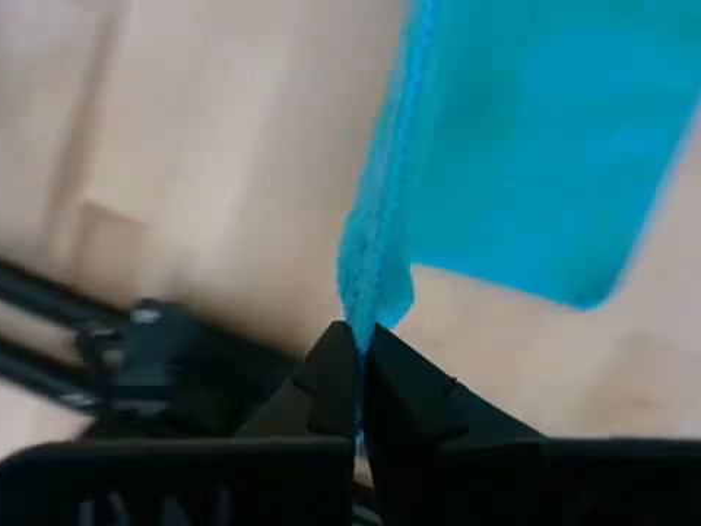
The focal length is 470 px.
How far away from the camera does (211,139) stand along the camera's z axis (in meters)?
0.267

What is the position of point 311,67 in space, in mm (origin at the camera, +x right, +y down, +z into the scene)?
(-22, -106, 256)

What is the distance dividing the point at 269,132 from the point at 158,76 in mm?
71

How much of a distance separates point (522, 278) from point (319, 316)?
119mm

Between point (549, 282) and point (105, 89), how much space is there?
0.278m

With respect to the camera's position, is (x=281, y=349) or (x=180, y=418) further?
(x=281, y=349)

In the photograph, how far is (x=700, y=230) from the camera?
0.876 feet

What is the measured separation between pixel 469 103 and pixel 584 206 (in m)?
0.083

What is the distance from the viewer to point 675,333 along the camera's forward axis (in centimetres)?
28.2

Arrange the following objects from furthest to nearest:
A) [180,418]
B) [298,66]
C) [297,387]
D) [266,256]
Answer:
[266,256], [298,66], [180,418], [297,387]

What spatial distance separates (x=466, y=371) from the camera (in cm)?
29.4

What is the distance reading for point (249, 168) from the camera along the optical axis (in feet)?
0.887

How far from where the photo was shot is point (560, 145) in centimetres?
25.5

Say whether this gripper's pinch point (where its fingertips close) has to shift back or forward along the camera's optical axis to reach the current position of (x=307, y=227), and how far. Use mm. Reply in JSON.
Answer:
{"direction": "forward", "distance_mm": 167}

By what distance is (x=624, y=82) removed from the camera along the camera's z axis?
246 millimetres

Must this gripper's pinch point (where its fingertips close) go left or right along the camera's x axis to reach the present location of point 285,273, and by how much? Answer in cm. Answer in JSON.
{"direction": "left", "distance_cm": 4.0}

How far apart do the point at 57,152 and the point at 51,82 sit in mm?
40

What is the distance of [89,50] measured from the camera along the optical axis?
258mm

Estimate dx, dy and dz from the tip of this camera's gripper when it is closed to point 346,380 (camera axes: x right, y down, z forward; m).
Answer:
(-0.001, -0.001, -0.034)

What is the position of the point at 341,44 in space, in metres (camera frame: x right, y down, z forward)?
(-0.006, -0.116, 0.252)

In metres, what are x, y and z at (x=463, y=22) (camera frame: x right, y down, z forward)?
(0.056, -0.120, 0.242)

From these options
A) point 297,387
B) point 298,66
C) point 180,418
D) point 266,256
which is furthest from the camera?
point 266,256

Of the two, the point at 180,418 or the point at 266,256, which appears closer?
the point at 180,418

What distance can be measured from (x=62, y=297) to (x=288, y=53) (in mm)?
203

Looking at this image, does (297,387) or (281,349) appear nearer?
(297,387)

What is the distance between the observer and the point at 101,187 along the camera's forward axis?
0.277 m

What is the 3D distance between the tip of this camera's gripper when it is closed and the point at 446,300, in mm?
182
